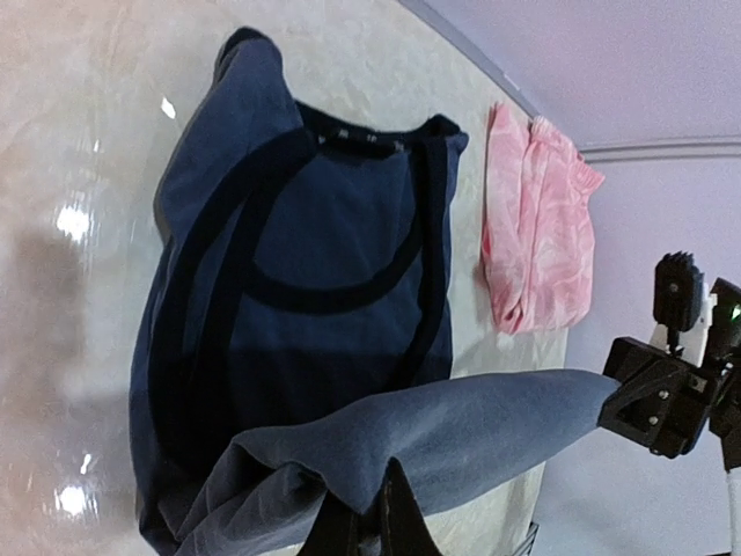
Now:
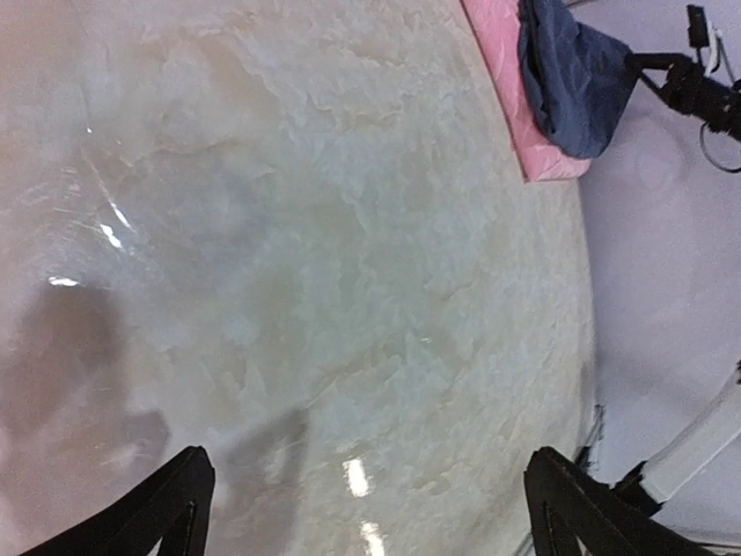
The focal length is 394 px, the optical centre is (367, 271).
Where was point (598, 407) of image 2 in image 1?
[532, 524]
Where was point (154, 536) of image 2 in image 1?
on the gripper
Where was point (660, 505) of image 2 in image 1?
out of view
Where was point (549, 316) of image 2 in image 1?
hidden
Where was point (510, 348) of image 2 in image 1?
hidden
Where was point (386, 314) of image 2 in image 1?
hidden
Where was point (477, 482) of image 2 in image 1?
out of view
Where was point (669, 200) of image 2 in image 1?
hidden
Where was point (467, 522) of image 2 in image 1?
out of view
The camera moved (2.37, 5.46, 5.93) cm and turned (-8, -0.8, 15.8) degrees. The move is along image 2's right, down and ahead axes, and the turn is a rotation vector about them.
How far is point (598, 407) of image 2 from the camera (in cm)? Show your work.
Match in image 1: (532, 524)
Lens distortion: too large to triangulate
Depth ≈ 60.4 cm
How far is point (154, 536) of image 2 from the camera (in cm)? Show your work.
Match in image 1: it moves with the camera, so can't triangulate
Depth ≈ 6.2 cm
